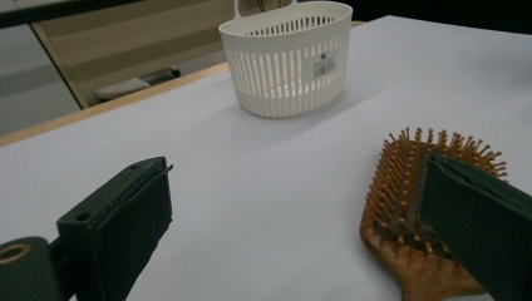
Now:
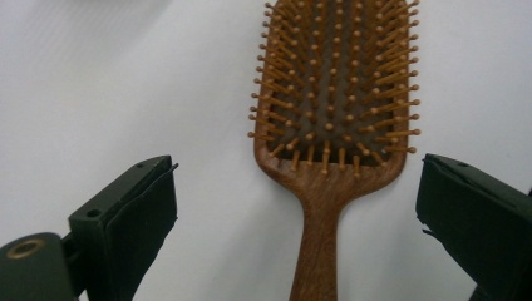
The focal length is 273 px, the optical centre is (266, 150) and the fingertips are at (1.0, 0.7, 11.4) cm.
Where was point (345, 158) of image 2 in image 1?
[446, 253]
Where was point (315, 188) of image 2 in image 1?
[416, 269]
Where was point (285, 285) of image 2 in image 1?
out of view
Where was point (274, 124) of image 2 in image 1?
[383, 210]
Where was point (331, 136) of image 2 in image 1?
[433, 236]
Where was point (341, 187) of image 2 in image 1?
[442, 276]
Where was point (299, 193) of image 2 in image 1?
[399, 270]
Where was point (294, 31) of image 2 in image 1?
[408, 159]
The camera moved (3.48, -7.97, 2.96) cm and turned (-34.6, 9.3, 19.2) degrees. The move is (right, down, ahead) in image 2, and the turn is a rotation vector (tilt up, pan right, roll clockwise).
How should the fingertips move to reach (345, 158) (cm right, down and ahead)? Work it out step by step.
In image 1: (446, 253)
Lens distortion: small
Corrected for the turn = (446, 253) rotated by (34.6, -9.3, -19.2) degrees = (386, 29)
Shift in y = 29 - 158 = -129 px
Pixels from centre = 29 - 150 = -121 px
Depth = (focal length * move down - pixels from centre * move ahead) / shift = (273 * (-7.97) - (-121) * 2.96) / (-129) = (-2175.81 - (-358.16)) / (-129) = -1817.65 / (-129) = 14.1 cm
Right of the camera = (x - centre x) * depth / focal length = (345 - 266) * 14.1 / 273 = 4.1 cm
Down from the camera = (y - centre y) * depth / focal length = (158 - 150) * 14.1 / 273 = 0.4 cm
Offset = (right, down, depth) - fingertips = (4.1, 0.4, 14.1) - (1.0, 0.7, 11.4) = (3.1, -0.3, 2.7) cm
Would the fingertips close on that exact spot? no
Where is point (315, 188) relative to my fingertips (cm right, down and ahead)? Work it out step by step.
In image 1: (416, 269)
Lens distortion: small
Corrected for the turn = (416, 269) rotated by (34.6, -9.3, -19.2) degrees = (361, 53)
Shift in y = 53 - 188 = -135 px
Pixels from centre = 53 - 150 = -97 px
Depth = (focal length * move down - pixels from centre * move ahead) / shift = (273 * (-7.97) - (-97) * 2.96) / (-135) = (-2175.81 - (-287.12)) / (-135) = -1888.69 / (-135) = 14.0 cm
Right of the camera = (x - centre x) * depth / focal length = (315 - 266) * 14.0 / 273 = 2.5 cm
Down from the camera = (y - centre y) * depth / focal length = (188 - 150) * 14.0 / 273 = 1.9 cm
Offset = (right, down, depth) - fingertips = (2.5, 1.9, 14.0) - (1.0, 0.7, 11.4) = (1.5, 1.2, 2.6) cm
Would the fingertips close on that exact spot? no
